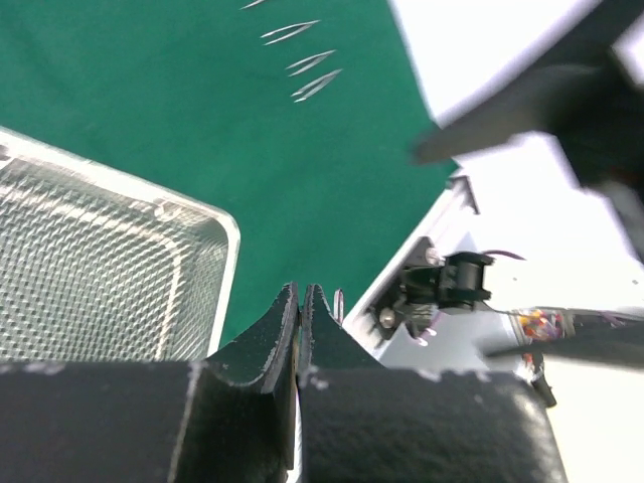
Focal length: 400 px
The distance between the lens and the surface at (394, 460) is 2.9 centimetres.
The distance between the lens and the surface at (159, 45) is 37.9 centimetres.
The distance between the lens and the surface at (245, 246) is 43.3 centimetres.
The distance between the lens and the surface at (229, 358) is 7.8 centimetres.
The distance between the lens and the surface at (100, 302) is 33.0 centimetres.
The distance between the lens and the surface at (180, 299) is 37.5 centimetres.
